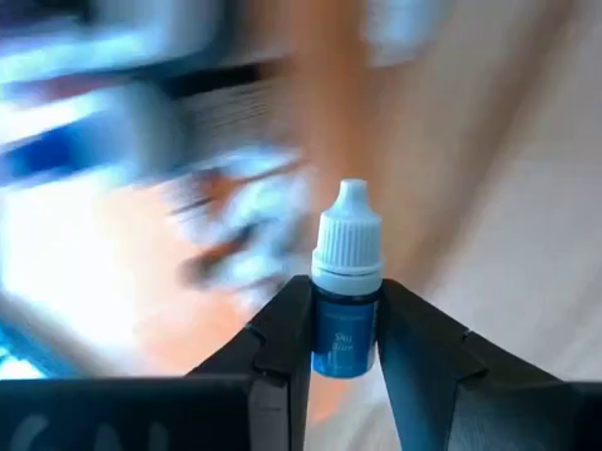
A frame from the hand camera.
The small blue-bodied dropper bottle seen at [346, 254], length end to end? Roughly 5 cm
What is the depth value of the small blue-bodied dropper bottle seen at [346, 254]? Roughly 9 cm
